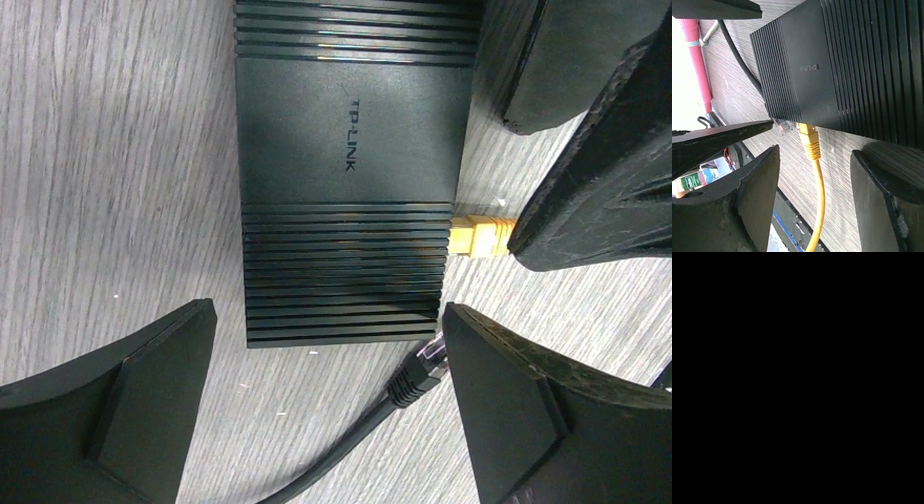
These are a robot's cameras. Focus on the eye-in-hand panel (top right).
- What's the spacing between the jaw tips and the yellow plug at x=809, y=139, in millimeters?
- Distance is 18 mm.
